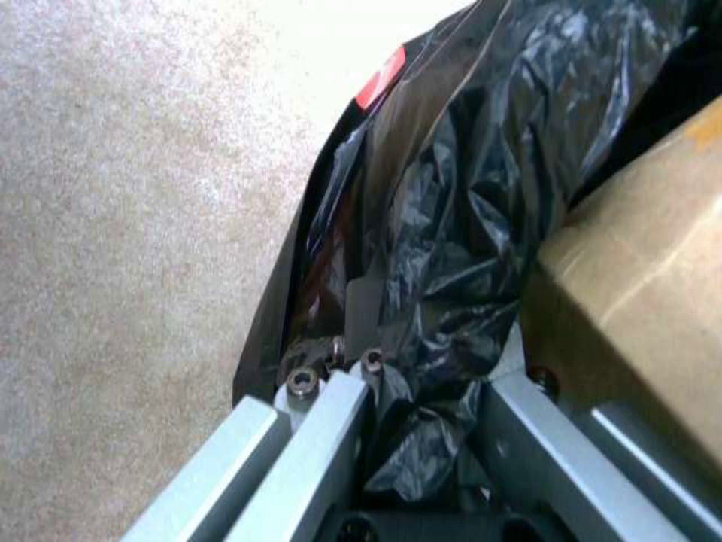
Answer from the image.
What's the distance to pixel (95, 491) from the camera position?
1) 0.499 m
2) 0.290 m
2
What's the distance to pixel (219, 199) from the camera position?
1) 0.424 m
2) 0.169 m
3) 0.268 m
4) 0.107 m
1
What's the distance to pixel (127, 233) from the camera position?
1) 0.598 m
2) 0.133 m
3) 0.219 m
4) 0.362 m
4
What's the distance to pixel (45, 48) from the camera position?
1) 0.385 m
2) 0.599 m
1
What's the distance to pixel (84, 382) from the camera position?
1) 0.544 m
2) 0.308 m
2
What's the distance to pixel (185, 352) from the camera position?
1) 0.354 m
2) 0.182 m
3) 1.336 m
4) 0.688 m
1
